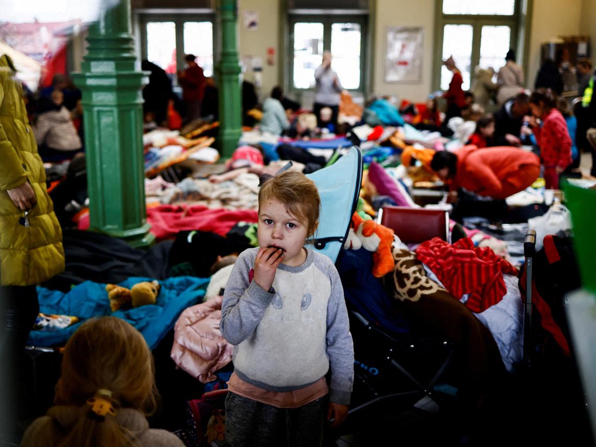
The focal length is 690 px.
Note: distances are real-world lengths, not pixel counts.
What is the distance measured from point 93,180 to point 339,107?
678 cm

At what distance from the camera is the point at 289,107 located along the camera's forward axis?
37.0 ft

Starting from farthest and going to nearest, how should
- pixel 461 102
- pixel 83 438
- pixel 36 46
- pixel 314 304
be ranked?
1. pixel 461 102
2. pixel 36 46
3. pixel 314 304
4. pixel 83 438

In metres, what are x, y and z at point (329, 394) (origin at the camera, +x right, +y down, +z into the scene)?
(0.08, 0.41, 1.66)

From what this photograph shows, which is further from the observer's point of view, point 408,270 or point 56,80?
point 56,80

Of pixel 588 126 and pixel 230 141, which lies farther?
pixel 230 141

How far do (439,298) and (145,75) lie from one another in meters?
2.33

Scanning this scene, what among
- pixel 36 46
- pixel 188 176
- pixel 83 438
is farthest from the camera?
pixel 188 176

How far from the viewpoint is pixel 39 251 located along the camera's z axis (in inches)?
87.0

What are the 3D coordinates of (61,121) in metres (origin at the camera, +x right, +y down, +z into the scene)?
(-2.65, -1.15, 7.65)

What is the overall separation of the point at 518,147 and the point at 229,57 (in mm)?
3248

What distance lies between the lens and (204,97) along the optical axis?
33.1 ft

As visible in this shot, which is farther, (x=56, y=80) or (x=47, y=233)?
(x=56, y=80)

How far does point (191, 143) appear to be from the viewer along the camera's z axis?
7249 mm

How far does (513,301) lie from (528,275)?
352 mm

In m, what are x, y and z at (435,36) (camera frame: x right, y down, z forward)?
(2.45, -3.34, 12.32)

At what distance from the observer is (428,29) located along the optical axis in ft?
40.4

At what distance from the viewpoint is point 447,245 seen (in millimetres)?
2627

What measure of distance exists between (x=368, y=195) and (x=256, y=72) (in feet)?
27.7

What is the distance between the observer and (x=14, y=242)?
6.97ft

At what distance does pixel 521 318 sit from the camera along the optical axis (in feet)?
8.38

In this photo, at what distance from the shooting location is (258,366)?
5.14 feet

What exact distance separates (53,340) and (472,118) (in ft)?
22.2
